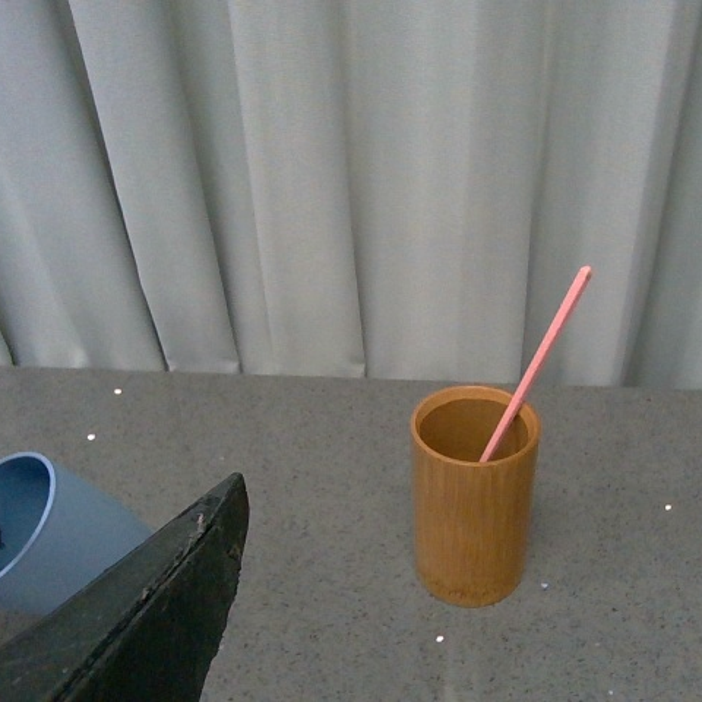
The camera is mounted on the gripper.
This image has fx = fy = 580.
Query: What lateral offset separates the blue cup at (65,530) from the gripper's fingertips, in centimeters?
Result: 19.6 centimeters left.
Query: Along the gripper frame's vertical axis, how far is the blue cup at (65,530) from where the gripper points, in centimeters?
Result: 15.7 centimeters down.
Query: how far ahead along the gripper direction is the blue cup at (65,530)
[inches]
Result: Roughly 5.4 inches.
